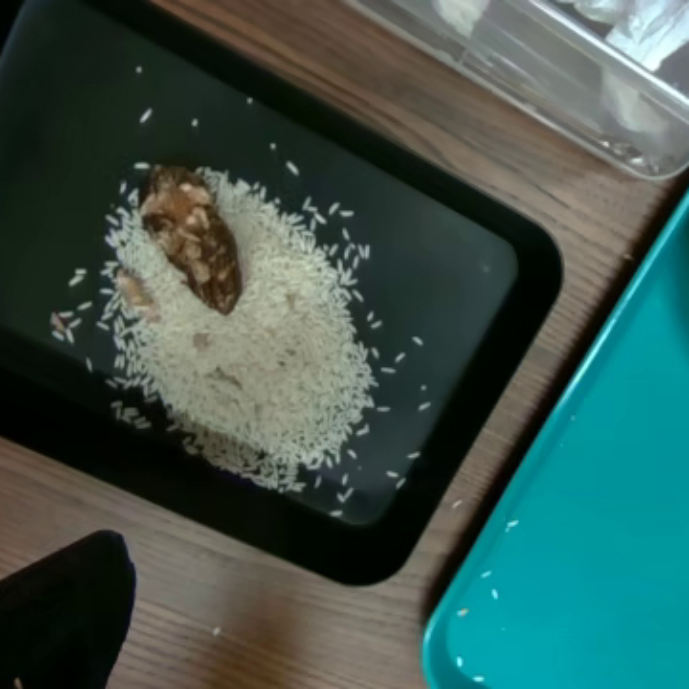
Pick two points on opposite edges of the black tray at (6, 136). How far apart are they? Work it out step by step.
Real span ≈ 20.1 cm
Edge pixels: (94, 473), (268, 73)
Span in the image = √((268 - 94)² + (473 - 73)²) = 436 px
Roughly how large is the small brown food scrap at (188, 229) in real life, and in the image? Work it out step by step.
Real span ≈ 6.9 cm
Edge pixels: (156, 167), (231, 311)
Span in the image = √((231 - 156)² + (311 - 167)²) = 162 px
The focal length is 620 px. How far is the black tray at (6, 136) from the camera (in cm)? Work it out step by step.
Depth = focal length · real span / span in the image = 620 · 20.1 / 436 = 28.6 cm
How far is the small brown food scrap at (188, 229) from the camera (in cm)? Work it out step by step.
Depth = focal length · real span / span in the image = 620 · 6.9 / 162 = 26.4 cm
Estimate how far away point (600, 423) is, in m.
0.324
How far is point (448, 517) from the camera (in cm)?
32.7
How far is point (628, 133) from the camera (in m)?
0.282
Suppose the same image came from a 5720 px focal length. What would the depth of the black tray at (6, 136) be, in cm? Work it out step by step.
Depth = focal length · real span / span in the image = 5720 · 20.1 / 436 = 263.7 cm
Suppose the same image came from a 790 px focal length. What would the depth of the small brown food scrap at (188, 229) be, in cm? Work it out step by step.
Depth = focal length · real span / span in the image = 790 · 6.9 / 162 = 33.6 cm
